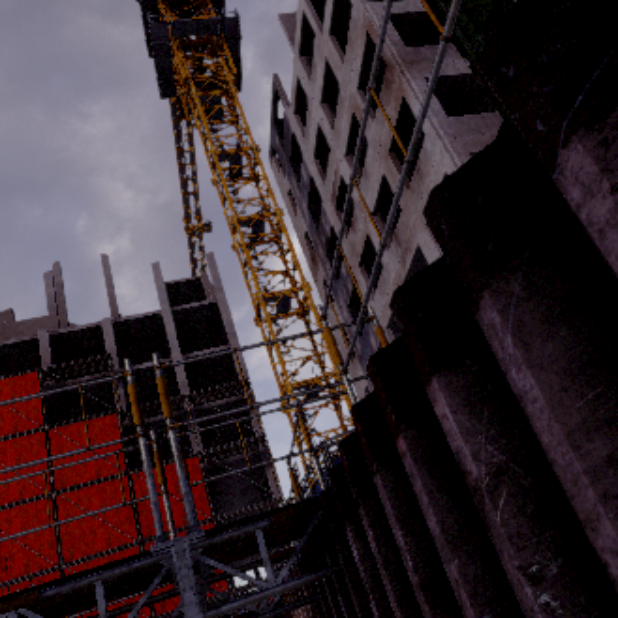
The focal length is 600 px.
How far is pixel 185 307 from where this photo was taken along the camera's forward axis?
44.4 metres

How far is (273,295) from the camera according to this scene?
97.6ft

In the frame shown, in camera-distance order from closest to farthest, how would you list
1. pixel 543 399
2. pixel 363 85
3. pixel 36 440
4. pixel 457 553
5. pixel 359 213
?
1. pixel 543 399
2. pixel 457 553
3. pixel 363 85
4. pixel 359 213
5. pixel 36 440

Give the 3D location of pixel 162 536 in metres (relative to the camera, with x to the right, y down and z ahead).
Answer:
(-0.95, 1.50, 4.04)

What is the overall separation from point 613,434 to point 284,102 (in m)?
40.4

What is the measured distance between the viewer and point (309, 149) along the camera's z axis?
36.1 metres

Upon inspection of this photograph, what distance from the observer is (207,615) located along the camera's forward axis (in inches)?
150

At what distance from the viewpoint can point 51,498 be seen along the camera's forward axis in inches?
1389

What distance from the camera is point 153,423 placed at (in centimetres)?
3988

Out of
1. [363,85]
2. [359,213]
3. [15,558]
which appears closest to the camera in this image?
[363,85]

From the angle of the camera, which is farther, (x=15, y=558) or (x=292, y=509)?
(x=15, y=558)

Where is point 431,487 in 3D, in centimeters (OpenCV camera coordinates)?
(46, 67, 220)

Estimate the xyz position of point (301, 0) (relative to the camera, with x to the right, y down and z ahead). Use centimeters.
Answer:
(-26, -1612, 3183)

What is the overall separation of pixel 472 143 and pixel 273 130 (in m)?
25.6

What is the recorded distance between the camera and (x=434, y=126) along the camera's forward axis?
828 inches

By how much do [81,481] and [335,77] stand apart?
26.3 metres

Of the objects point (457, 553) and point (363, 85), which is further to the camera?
point (363, 85)

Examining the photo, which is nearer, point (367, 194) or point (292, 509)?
point (292, 509)

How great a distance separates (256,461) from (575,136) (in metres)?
40.5

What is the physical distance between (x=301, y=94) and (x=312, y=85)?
14.7 feet

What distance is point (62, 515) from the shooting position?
34.0 m

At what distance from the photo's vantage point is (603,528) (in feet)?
4.00

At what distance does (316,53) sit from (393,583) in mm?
31816
